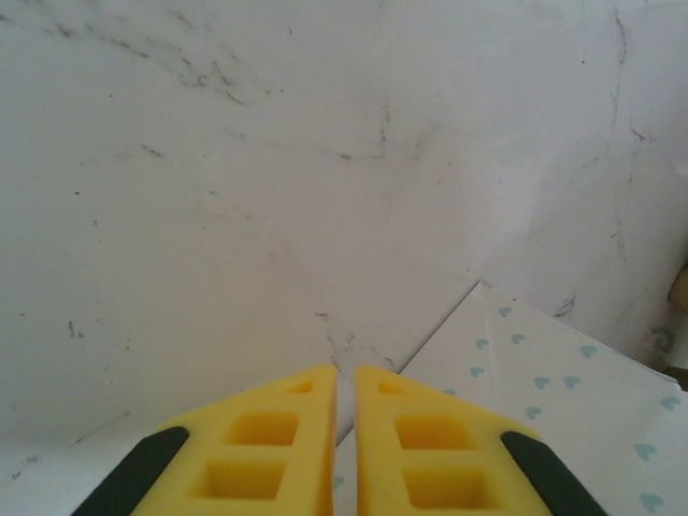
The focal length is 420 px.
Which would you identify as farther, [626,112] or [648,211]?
[648,211]

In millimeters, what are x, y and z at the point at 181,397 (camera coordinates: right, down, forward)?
(-34, 30, 89)

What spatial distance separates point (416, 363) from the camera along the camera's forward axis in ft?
0.399

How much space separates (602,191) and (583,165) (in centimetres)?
2.0

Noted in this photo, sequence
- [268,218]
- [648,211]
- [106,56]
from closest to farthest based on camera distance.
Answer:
[106,56] → [268,218] → [648,211]

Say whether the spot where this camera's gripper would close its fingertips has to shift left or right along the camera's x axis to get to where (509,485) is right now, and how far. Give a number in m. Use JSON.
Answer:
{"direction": "right", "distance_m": 0.020}

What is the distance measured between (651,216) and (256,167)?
18.7 cm

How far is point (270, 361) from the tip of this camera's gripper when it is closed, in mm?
19

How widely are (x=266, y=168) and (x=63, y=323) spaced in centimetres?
4.6

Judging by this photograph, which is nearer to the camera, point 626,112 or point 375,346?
point 375,346

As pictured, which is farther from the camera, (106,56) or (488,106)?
(488,106)

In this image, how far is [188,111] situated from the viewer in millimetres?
72

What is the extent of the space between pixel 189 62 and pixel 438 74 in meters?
0.057

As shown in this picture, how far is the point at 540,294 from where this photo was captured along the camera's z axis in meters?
0.154

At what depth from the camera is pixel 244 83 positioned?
76mm

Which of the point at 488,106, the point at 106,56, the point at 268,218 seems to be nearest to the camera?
the point at 106,56

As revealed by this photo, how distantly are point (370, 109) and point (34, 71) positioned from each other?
60mm

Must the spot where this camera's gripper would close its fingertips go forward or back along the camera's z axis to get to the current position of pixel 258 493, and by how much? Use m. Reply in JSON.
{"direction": "back", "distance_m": 0.036}

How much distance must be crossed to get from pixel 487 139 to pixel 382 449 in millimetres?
88

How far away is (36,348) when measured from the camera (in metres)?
0.071

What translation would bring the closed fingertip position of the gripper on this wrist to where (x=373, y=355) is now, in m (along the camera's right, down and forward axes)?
(0.008, -0.002, 0.022)

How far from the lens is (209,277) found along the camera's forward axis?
0.276 feet

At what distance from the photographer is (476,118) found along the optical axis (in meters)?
0.110

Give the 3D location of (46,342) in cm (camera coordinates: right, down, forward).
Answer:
(-5.1, 1.5, 7.2)

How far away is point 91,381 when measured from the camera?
0.256 ft

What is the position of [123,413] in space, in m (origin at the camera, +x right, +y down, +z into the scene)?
(-0.044, 0.031, 0.083)

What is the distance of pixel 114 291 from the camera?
2.96 inches
